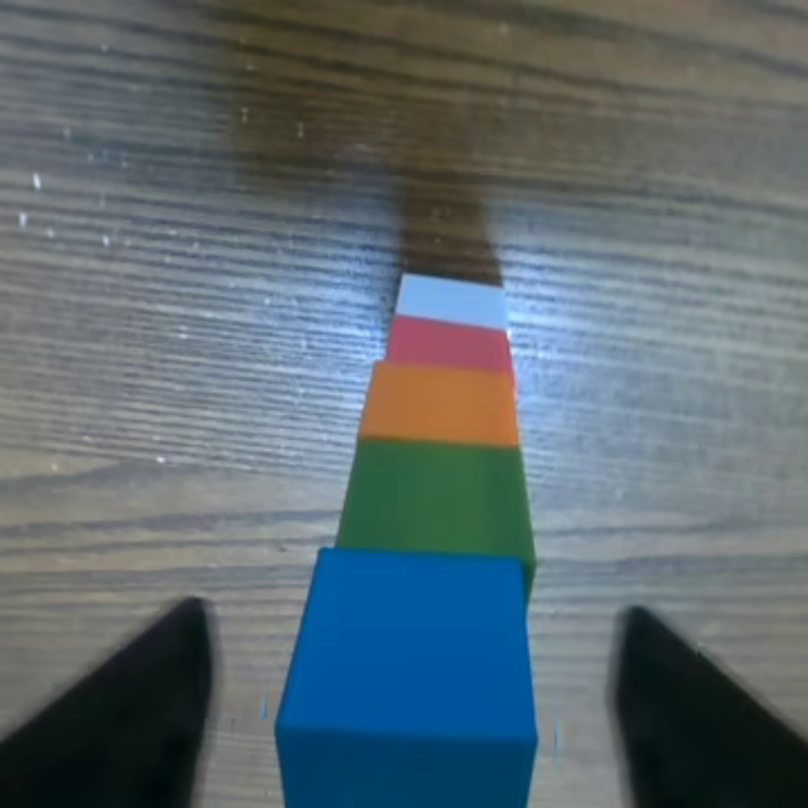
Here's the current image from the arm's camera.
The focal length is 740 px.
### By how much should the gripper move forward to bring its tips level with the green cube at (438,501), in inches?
0.5 inches

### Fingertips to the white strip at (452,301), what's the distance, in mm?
91 millimetres

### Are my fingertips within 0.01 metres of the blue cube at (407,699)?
no

